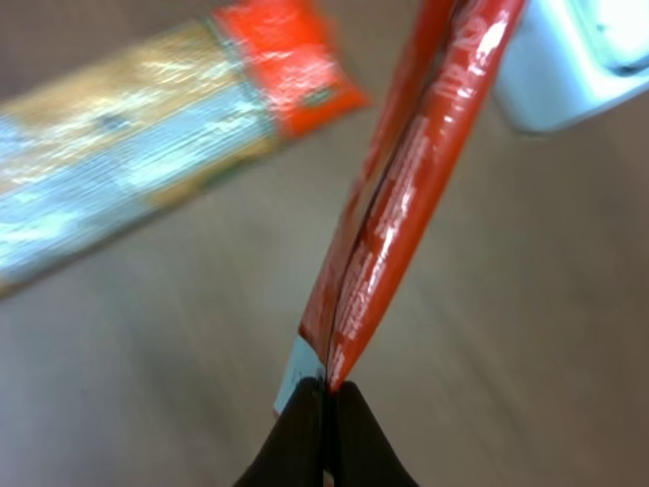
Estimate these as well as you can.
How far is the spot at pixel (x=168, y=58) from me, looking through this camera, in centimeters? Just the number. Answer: 23.7
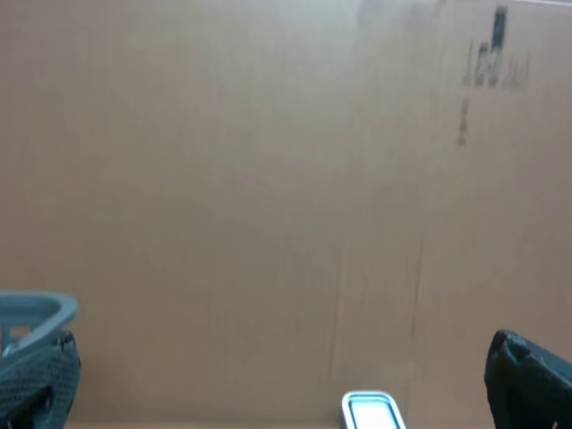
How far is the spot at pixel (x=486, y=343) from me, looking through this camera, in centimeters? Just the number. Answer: 71.0
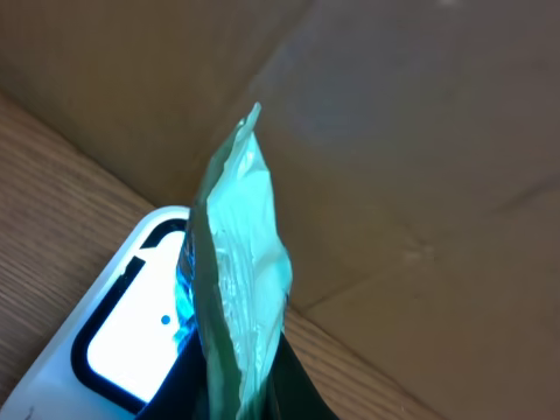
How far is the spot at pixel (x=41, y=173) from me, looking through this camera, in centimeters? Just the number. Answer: 24.4
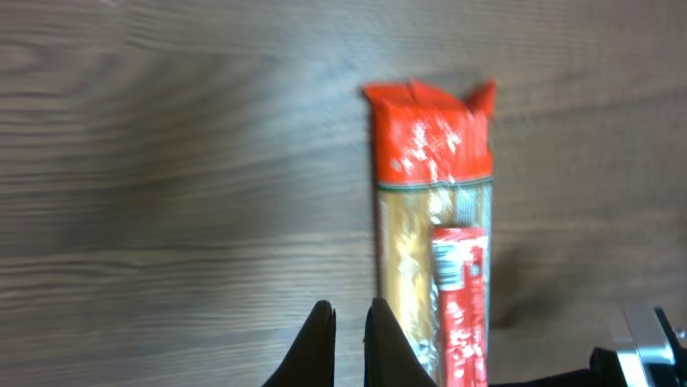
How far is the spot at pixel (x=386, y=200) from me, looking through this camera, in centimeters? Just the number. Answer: 23.6
